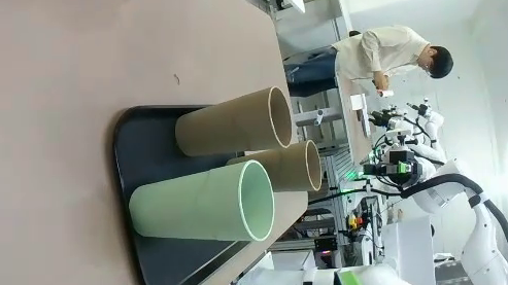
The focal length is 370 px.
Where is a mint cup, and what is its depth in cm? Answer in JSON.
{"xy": [224, 204], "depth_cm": 36.2}
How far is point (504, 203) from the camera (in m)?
4.148
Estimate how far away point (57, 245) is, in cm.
33.3
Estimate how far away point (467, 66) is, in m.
4.330
